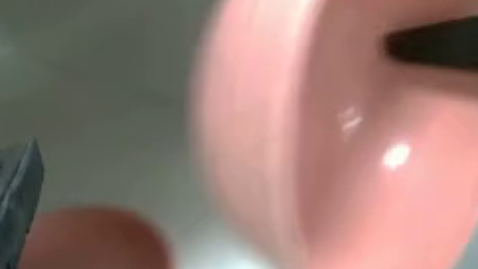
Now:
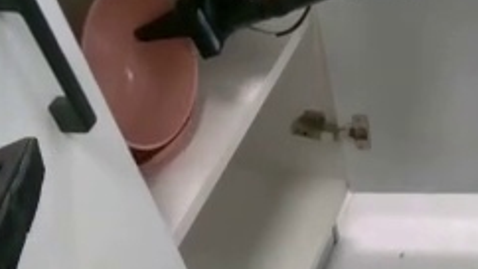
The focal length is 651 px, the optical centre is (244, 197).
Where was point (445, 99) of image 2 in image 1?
out of view
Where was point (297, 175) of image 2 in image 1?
out of view
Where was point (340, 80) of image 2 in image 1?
hidden
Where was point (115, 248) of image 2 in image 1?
out of view
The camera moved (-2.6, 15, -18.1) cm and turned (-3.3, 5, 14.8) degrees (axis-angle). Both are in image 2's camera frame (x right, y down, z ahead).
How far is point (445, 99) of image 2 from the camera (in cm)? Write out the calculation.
Match in image 1: out of view, so can't triangulate
Estimated depth ≈ 80.3 cm
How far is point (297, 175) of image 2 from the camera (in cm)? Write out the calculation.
Match in image 1: out of view, so can't triangulate
Estimated depth ≈ 96.3 cm
